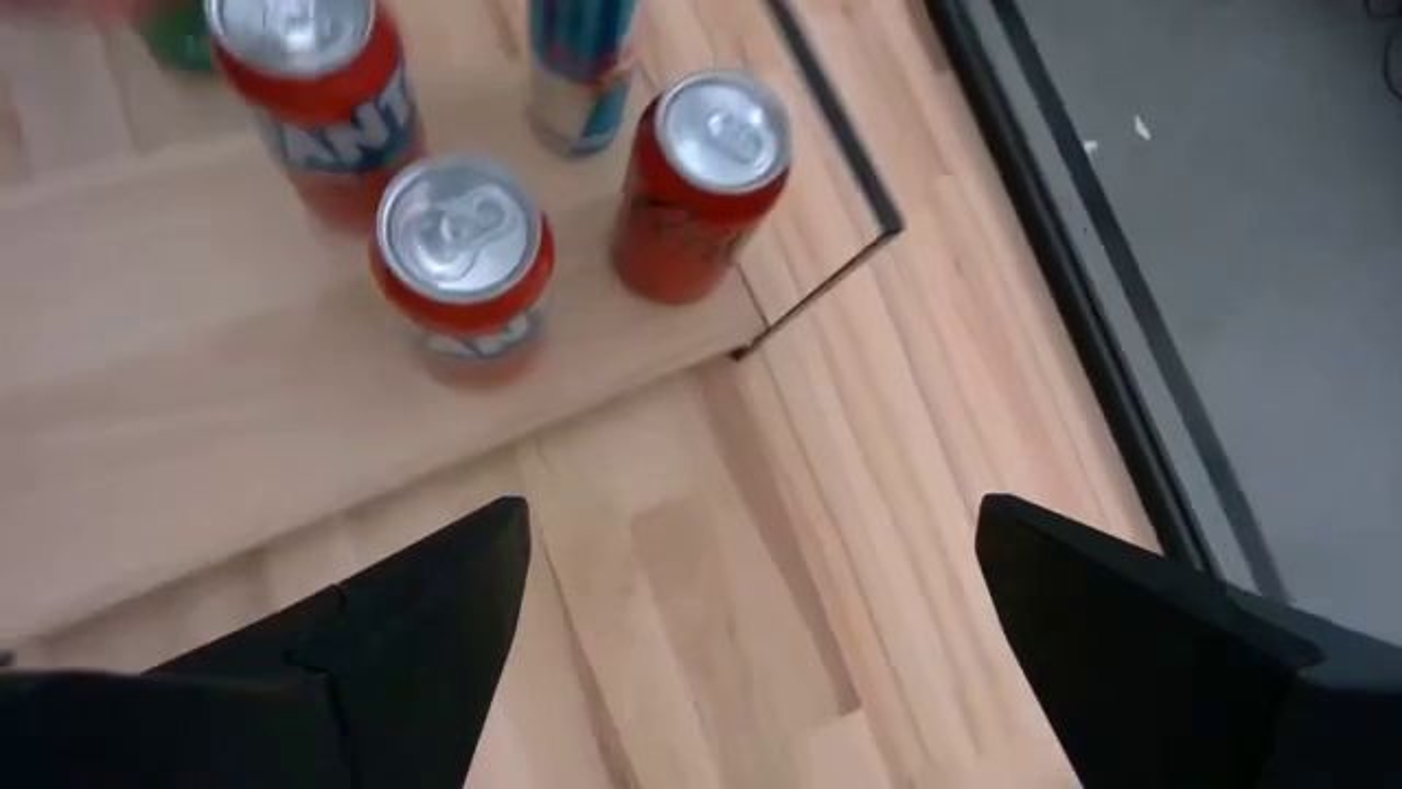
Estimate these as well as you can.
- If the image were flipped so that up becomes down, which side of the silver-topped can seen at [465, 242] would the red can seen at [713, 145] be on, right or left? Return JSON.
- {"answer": "right"}
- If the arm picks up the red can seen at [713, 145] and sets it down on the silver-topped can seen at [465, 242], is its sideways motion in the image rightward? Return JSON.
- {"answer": "no"}
